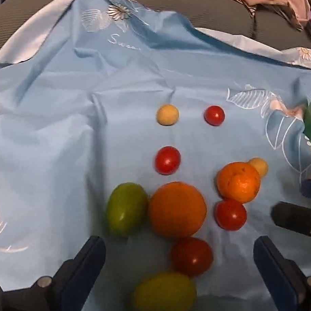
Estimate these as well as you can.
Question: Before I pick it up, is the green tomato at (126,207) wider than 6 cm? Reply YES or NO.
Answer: NO

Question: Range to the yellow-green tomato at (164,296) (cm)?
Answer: 11.6 cm

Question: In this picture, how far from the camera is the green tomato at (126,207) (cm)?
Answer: 14.9 cm

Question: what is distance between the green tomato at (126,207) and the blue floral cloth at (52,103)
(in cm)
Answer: 17.8 cm

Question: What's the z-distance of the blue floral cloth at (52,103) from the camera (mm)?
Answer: 209 mm

